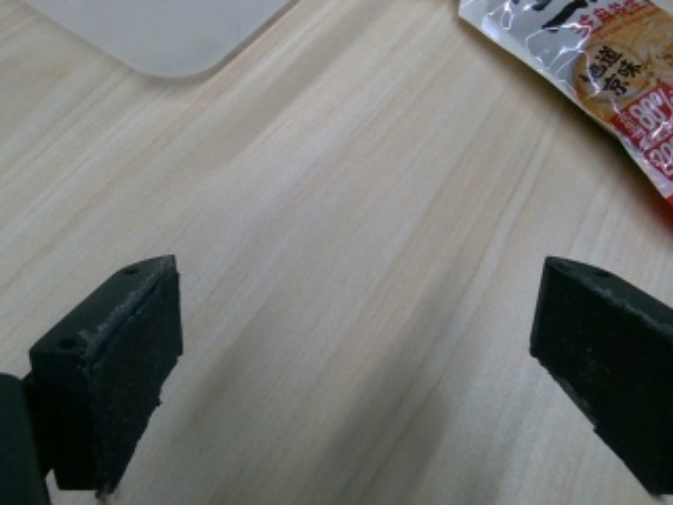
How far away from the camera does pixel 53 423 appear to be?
0.062 m

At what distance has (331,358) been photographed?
0.125 m

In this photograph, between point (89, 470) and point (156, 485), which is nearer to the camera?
point (89, 470)

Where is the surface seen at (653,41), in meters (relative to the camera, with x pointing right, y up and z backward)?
(0.116, 0.077, -0.171)

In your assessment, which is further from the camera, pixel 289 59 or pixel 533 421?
pixel 289 59

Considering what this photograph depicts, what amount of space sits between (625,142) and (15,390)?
0.185 meters

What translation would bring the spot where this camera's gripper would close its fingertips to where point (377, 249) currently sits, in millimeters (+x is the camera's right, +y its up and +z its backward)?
(8, 9, -28)

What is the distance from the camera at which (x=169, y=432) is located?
112 mm

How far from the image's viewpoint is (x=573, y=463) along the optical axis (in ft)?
0.399

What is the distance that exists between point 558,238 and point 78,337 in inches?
5.56

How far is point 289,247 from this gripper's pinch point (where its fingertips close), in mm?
32

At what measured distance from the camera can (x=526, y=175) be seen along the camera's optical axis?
6.37 inches

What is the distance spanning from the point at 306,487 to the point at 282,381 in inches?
1.02

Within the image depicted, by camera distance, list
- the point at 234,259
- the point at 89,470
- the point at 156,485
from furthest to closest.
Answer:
1. the point at 234,259
2. the point at 156,485
3. the point at 89,470

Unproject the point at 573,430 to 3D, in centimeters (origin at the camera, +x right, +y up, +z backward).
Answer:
(6.4, -4.8, -12.5)

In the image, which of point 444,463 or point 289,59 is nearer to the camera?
point 444,463

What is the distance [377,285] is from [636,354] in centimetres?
7.3

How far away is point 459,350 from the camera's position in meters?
0.131

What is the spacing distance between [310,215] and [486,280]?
58 millimetres

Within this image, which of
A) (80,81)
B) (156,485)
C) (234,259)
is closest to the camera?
(156,485)

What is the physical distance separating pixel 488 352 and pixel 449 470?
0.112 feet

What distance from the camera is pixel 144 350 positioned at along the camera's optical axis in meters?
0.076

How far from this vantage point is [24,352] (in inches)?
4.54

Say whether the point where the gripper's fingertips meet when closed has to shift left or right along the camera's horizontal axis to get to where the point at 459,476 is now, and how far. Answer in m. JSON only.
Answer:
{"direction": "right", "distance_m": 0.026}

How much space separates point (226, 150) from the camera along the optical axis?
15.1 cm

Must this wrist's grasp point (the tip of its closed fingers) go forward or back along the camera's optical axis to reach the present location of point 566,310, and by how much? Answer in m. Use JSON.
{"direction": "back", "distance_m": 0.026}

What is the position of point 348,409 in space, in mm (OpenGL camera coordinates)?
(3, -41, -120)
